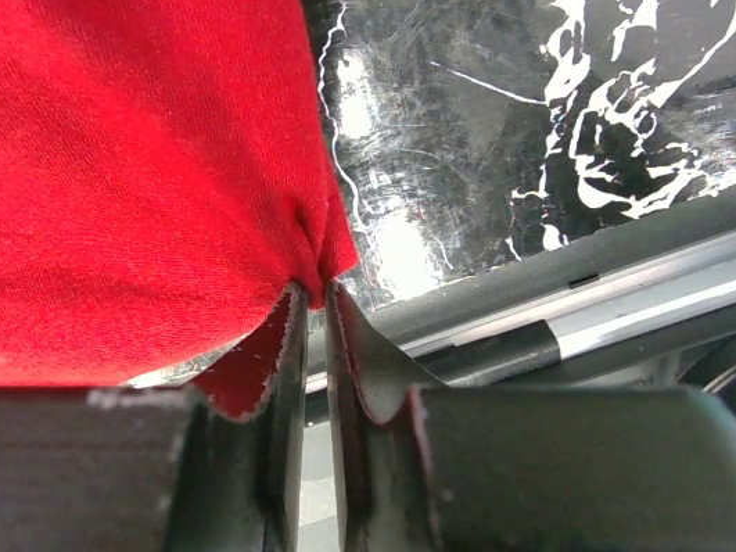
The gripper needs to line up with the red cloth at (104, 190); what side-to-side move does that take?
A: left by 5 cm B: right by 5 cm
A
